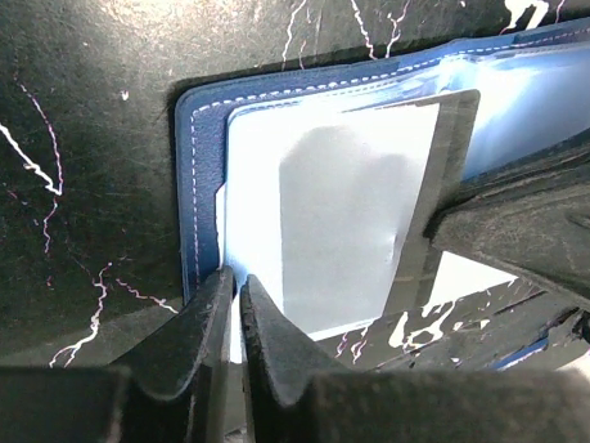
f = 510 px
Compute the depth of the grey-silver credit card seen at (345, 215) in camera coordinates. Report lengths in cm.
Answer: About 14.5 centimeters.
Can you tell how far the point at (178, 286) is from the camera? Report lengths in cm.
Answer: About 14.5 centimeters.
Is the point at (306, 321) at a shallower depth than the point at (550, 159)?
Answer: No.
the camera and the point at (30, 81) less than 5 centimeters apart?
Answer: No.
By how much does the camera's distance to the point at (296, 277) exceed its distance to the point at (121, 207)? Report lengths in cm.
Answer: About 3.6 centimeters.
what is distance of the point at (449, 216) to the camera
Report lengths in cm.
Answer: About 15.2 centimeters.
Distance from the point at (178, 286) to the grey-silver credit card seen at (345, 215)? Report lengths in cm.
Answer: About 5.2 centimeters.
